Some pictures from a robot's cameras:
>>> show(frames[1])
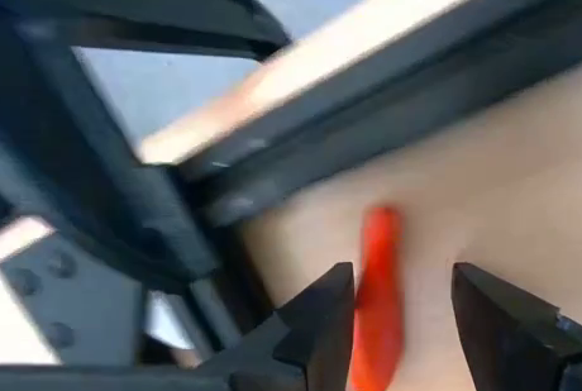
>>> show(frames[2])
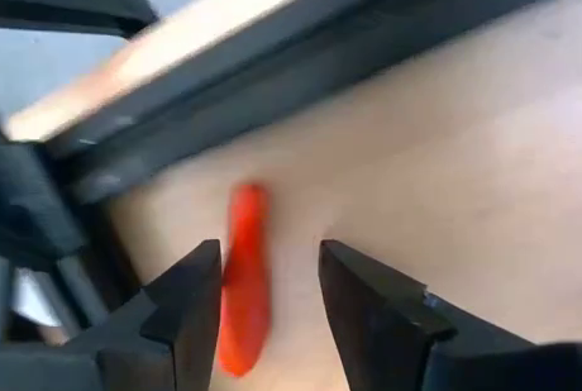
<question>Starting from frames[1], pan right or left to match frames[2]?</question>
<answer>right</answer>
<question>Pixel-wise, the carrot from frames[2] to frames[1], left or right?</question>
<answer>right</answer>
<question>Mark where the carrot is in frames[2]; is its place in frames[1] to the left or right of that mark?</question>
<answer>right</answer>
